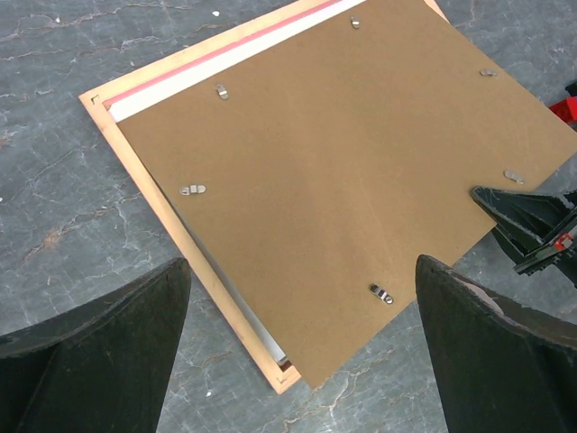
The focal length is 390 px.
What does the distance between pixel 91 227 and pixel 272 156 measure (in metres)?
0.181

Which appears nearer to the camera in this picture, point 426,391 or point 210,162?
point 210,162

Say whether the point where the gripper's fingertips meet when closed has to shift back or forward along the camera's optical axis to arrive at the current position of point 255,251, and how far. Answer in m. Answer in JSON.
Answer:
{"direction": "forward", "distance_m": 0.198}

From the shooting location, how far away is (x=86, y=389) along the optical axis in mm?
80

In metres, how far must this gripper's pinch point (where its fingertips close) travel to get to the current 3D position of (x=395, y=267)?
0.222

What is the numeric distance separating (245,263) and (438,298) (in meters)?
0.237

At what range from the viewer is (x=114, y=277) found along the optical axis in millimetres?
364

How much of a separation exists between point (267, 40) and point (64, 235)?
289mm

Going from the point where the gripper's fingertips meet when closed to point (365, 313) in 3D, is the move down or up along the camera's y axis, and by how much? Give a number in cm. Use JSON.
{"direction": "down", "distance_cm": 6.4}

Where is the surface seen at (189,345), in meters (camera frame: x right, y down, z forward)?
(-0.092, 0.121, 0.368)

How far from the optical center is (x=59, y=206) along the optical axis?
1.194ft

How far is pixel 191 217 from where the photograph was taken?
1.192 feet

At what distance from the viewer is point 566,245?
326 millimetres

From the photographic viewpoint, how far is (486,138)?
41.2cm

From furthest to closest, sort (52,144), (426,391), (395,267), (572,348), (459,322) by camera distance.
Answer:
(426,391), (52,144), (395,267), (459,322), (572,348)

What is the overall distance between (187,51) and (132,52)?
5.7 centimetres

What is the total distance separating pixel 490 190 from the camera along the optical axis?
0.376 metres

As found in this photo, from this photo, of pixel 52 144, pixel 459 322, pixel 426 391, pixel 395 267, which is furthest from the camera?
pixel 426 391

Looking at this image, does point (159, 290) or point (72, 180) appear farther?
point (72, 180)

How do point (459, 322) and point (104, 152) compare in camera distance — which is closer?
point (459, 322)

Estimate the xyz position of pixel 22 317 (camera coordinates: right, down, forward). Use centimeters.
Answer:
(-22.7, 8.6, 34.1)

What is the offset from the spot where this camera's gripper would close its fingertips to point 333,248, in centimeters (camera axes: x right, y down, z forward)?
(3.6, 1.0, 20.4)

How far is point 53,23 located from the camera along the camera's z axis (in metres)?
0.394

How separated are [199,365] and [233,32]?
342mm

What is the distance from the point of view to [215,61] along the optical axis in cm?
41.6

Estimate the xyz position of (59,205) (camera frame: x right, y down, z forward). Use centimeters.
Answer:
(-20.9, -1.0, 36.4)

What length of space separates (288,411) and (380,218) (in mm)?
207
